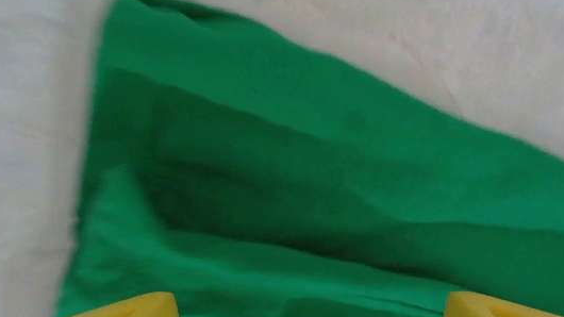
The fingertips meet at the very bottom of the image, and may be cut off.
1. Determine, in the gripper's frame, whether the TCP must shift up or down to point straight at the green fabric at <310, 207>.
down
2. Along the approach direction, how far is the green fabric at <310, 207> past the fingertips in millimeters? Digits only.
74
